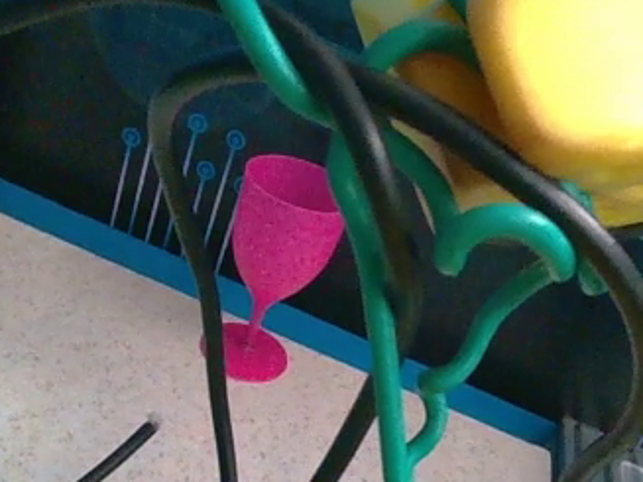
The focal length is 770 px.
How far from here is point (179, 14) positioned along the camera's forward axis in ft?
2.173

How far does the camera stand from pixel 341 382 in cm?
66.1

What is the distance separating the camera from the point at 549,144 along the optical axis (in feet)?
0.214

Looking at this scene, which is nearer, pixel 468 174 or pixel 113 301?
pixel 468 174

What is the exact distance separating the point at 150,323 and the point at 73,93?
0.225 meters

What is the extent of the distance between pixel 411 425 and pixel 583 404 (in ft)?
0.615

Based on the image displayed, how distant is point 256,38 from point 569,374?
687mm

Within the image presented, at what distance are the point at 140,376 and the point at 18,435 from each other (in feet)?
0.340

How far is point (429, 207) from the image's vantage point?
7.6cm

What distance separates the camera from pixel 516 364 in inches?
27.93

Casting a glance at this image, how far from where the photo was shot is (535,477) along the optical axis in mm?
632

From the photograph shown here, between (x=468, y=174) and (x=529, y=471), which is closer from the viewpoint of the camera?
(x=468, y=174)

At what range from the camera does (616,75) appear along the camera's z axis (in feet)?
0.214

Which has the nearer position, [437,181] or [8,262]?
[437,181]

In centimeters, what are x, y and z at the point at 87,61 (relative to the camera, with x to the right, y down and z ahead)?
(-20.1, -15.4, 70.4)

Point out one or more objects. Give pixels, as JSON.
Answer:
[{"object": "green cable", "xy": [394, 406]}, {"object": "black cable", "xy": [223, 465]}]

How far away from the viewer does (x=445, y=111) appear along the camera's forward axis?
0.068m

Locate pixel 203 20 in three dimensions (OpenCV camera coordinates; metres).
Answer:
(-0.095, -0.180, 0.659)
